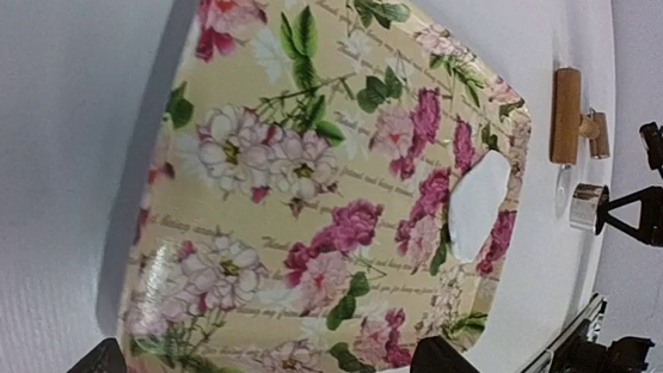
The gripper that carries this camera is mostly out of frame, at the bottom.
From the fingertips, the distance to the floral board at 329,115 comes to 5.1 in.
